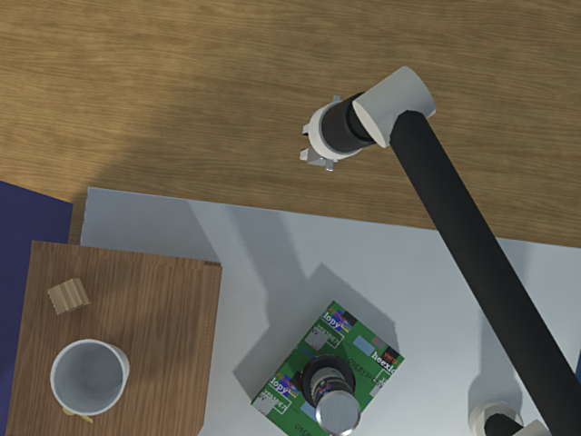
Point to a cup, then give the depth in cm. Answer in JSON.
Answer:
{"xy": [89, 376], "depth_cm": 100.2}

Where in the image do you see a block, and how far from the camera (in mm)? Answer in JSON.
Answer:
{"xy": [68, 296], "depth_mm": 979}

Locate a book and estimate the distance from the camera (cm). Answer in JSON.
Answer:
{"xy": [319, 341], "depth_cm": 121.3}

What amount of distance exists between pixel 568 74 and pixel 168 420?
59.28 inches

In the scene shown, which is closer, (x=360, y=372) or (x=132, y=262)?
(x=132, y=262)

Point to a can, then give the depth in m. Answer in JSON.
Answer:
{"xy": [336, 406], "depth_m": 0.907}

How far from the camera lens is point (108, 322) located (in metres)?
1.011

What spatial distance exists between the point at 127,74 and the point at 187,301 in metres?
1.171

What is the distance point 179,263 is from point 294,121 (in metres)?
1.068

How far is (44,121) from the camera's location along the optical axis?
2025mm

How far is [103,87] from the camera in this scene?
203.2 centimetres

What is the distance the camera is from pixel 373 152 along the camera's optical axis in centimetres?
201.7

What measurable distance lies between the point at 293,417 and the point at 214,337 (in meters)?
0.179

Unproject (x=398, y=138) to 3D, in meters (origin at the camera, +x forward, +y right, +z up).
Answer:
(0.806, 0.113, 0.083)

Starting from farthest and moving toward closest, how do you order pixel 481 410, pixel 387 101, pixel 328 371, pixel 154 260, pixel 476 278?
pixel 481 410, pixel 328 371, pixel 154 260, pixel 387 101, pixel 476 278

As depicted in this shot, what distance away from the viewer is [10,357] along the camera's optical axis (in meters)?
1.686

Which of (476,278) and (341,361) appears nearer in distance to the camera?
(476,278)

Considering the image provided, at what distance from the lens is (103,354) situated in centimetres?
100.4

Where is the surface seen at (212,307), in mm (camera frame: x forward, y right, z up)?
(1167, -118, -136)

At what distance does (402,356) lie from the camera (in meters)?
1.211

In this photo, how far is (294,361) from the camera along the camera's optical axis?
1.211 meters
